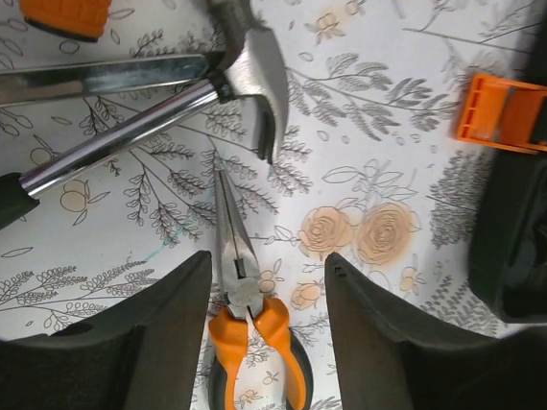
How far apart, point to point, are the point at (x=289, y=217) and the point at (x=537, y=235), in mm?
183
I want to know how far the point at (x=243, y=5) is from the camera. Measure in mm.
136
For this image, is the camera closer to the point at (x=289, y=217) or not, when compared with the point at (x=487, y=283)?
Yes
